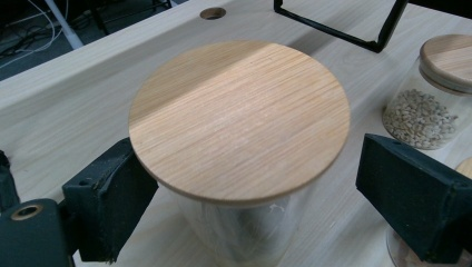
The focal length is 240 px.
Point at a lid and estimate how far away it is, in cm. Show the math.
Pixel: (239, 112)
Edge pixels: (129, 122), (348, 122)
Span in the image = 348 − 129 = 219 px
Actual span ≈ 6.2 cm
Distance from the camera = focal length × actual span ÷ span in the image = 240 × 6.2 ÷ 219 = 6.8 cm
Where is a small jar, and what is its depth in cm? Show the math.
Pixel: (428, 110)
Edge pixels: (427, 41), (427, 148)
Span in the image = 148 − 41 = 107 px
Actual span ≈ 10.0 cm
Distance from the camera = focal length × actual span ÷ span in the image = 240 × 10.0 ÷ 107 = 22.4 cm
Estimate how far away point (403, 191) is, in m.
0.074
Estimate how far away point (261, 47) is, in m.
0.091
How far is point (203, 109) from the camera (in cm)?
7.3
